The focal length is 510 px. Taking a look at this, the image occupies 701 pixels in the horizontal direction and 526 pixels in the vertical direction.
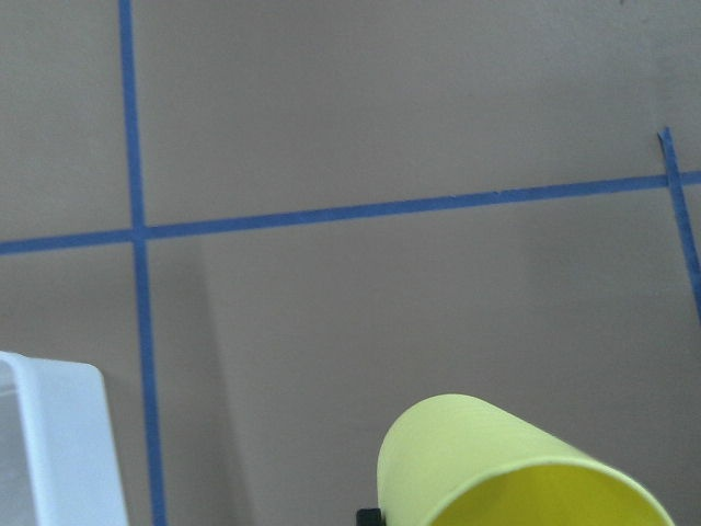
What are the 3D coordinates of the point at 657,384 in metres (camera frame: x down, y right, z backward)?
(0.086, 0.225, -0.372)

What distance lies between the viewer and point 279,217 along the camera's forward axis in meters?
0.404

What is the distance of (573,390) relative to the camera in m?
0.374

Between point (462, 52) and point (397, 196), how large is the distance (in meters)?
0.135

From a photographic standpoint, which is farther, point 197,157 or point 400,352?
point 197,157

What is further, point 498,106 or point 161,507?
point 498,106

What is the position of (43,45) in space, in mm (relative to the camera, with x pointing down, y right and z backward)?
(-190, -266, -437)

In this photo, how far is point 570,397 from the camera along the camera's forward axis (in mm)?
373

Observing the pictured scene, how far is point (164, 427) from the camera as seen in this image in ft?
1.248

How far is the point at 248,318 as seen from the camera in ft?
1.287

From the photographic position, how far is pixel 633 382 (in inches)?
14.68

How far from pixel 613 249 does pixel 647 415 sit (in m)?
0.124

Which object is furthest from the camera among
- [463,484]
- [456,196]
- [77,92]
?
[77,92]

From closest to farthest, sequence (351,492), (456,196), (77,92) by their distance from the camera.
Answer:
(351,492), (456,196), (77,92)

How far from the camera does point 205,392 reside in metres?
0.384

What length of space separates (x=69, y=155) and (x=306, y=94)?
202mm

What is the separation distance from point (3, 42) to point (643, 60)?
0.542 m

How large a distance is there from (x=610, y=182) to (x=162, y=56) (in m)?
0.381

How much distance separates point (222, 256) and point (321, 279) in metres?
0.080

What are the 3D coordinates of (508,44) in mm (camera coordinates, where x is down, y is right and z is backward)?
(-183, 130, -421)

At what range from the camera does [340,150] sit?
412 mm

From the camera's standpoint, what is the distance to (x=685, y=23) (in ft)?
1.371

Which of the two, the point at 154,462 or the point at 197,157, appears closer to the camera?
the point at 154,462
